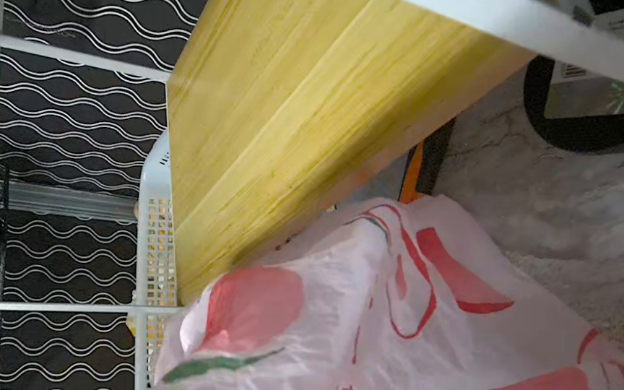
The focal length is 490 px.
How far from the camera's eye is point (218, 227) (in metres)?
0.311

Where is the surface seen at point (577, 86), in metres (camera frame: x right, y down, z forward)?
(0.134, -0.050, 0.299)

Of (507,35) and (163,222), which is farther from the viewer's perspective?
(163,222)

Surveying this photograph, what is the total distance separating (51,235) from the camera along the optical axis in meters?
0.816

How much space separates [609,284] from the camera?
288mm

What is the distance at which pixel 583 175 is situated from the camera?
0.309 metres

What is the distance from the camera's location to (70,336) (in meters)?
0.761

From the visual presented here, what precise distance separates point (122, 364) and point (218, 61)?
25.45 inches

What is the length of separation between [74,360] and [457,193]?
2.250ft

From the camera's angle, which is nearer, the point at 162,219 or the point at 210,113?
the point at 210,113

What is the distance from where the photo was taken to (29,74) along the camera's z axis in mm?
605

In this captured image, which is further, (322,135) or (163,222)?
(163,222)

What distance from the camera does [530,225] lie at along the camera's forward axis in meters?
0.327

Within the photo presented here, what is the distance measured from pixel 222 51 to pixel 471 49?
0.203 metres

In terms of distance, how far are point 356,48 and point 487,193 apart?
175 mm

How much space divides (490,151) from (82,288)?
0.723m

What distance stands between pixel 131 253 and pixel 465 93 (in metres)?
0.835

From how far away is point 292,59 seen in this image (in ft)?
0.852

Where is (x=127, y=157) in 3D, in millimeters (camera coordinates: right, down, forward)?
(-319, -61, 797)

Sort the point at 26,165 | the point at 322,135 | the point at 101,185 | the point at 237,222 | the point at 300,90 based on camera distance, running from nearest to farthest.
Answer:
1. the point at 322,135
2. the point at 300,90
3. the point at 237,222
4. the point at 26,165
5. the point at 101,185

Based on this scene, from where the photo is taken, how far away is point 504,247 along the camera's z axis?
0.336 m

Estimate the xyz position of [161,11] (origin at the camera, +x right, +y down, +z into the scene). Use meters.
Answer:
(-0.179, -0.197, 0.568)

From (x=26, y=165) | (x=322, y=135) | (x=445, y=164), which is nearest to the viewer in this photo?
(x=322, y=135)
